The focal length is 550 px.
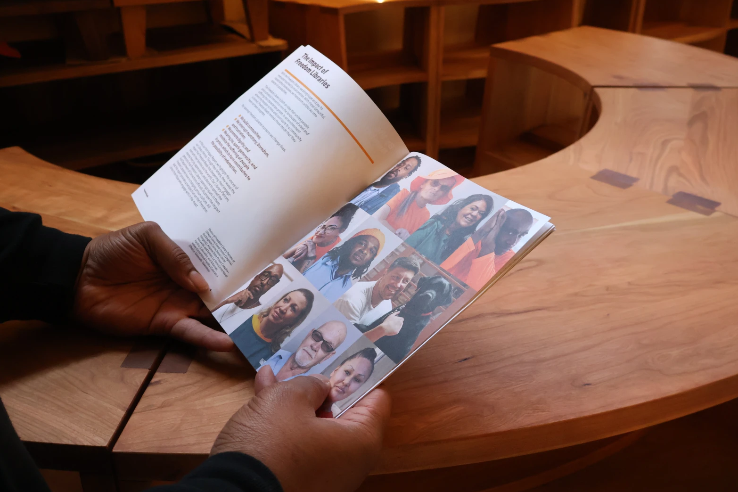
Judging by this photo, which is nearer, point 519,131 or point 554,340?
point 554,340

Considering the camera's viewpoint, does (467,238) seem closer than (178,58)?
Yes

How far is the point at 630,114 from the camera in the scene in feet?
3.79

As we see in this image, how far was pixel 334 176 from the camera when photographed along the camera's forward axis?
64 centimetres

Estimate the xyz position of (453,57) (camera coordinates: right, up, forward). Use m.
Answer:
(0.38, 0.85, 2.48)

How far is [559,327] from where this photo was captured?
609 millimetres

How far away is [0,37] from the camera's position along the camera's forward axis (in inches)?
75.9

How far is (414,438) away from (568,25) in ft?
7.30

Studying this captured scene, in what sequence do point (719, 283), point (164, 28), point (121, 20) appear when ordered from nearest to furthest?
point (719, 283) < point (121, 20) < point (164, 28)

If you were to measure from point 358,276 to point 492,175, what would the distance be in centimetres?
45

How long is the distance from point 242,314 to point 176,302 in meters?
0.09

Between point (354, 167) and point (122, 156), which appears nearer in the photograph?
point (354, 167)

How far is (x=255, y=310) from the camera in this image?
1.91 feet

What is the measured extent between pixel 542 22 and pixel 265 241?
2.19m

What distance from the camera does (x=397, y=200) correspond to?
0.63 metres

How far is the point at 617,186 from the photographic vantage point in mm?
895

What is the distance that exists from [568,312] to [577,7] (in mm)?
2045

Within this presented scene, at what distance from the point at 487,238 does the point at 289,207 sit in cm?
23

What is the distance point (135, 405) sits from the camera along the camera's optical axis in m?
0.53

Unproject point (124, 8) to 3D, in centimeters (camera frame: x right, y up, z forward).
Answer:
(-73, 71, 166)

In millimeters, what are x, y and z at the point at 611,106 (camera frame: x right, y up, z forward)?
(523, 301, 1190)

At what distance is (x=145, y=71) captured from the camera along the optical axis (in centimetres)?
220

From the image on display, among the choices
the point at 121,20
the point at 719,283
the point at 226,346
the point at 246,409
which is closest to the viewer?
the point at 246,409
